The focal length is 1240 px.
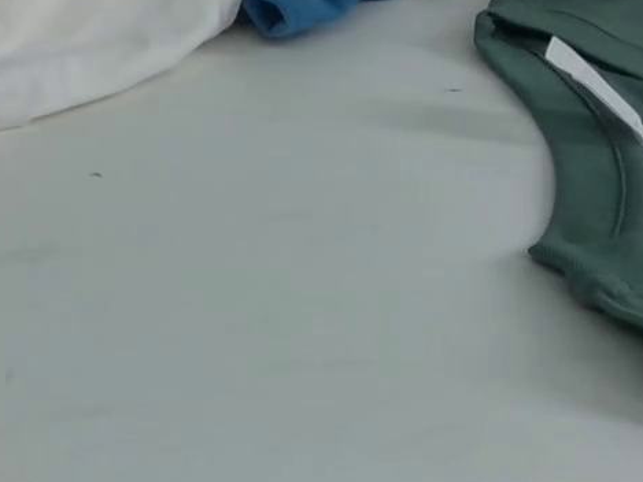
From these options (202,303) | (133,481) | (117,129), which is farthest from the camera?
(117,129)

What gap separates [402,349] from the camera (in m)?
0.348

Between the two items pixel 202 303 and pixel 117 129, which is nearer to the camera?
pixel 202 303

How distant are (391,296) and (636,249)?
0.261 feet

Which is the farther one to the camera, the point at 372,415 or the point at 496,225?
the point at 496,225

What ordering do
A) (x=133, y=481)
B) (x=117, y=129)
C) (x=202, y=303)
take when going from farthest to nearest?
(x=117, y=129) > (x=202, y=303) > (x=133, y=481)

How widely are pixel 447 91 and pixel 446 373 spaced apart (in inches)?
6.03

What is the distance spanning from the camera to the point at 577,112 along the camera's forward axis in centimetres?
45.4

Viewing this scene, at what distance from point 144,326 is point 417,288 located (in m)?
0.083

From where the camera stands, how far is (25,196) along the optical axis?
394 millimetres

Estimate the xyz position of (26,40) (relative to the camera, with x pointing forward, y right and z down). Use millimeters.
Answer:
(432, -103, -70)

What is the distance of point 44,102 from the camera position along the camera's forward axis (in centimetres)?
43.2

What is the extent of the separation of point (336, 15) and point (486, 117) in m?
0.078

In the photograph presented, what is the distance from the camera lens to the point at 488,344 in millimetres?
353

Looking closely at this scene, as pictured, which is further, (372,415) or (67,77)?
(67,77)

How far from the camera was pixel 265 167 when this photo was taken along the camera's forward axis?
0.417m

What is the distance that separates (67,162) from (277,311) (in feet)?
0.335

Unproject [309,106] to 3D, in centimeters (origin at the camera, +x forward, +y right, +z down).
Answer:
(45.1, -0.5, -4.8)

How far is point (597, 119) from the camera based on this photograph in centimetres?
45.1

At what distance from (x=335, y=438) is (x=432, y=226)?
10.2 centimetres

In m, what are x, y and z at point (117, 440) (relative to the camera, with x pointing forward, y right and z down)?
(0.311, -0.052, 0.051)

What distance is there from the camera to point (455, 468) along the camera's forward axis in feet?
1.025

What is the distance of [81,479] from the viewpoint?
29.8 centimetres
